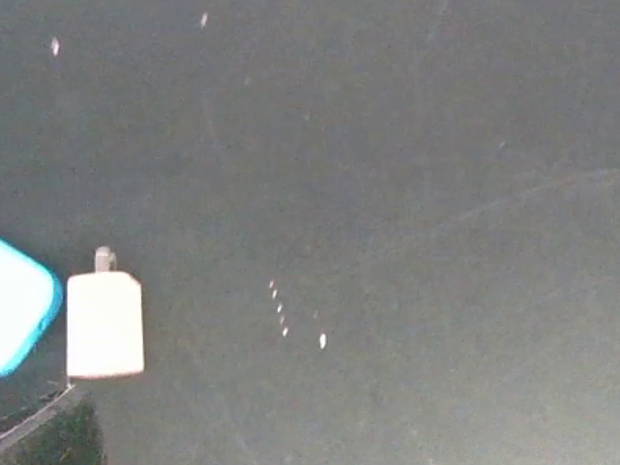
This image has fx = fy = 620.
Along the viewing direction, how far away is the spot at <36, 324>? Measure in centimetres. Digits only.
=> 31.6
Estimate the distance that separates the spot at <556, 231> and the spot at <528, 49>. Measure in centimetres. Digits only.
=> 12.4
Please tell me the depth of the spot at <556, 231> as seen from the camera. Measure in centimetres. Digits only.
=> 35.6
How far do you reckon the spot at <36, 324> is from the spot at <310, 319>? Measure in centimetres. Digits only.
=> 13.4
Range to the spot at <528, 49>? Measure in centimetres. Digits only.
=> 38.8
How far off is the spot at <164, 66> from the spot at <521, 77>? Measure in centimetres. Digits only.
=> 22.1
Determine whether the spot at <164, 66> is located at a distance greater than 50 centimeters from the camera. Write 1 for yes and 0 for no.
=> 0
Please tell me the depth of the spot at <521, 77> as seen from the camera. Measure in centimetres. Digits only.
=> 38.2
